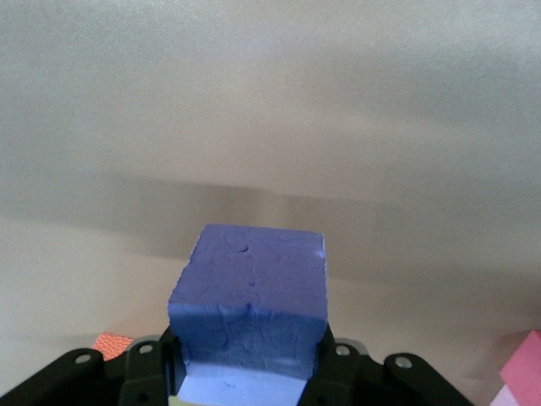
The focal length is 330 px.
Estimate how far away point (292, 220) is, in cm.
23.4
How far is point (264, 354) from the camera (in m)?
0.129
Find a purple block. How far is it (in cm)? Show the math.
Pixel: (248, 299)
Opposite edges: (170, 299), (326, 303)
Span in pixels = √((326 - 170)² + (303 - 299)²) = 156 px
True span ≈ 6.0 cm
Distance from the camera = focal length · true span / span in pixels = 330 · 6.0 / 156 = 12.7 cm
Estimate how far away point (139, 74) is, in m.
0.194
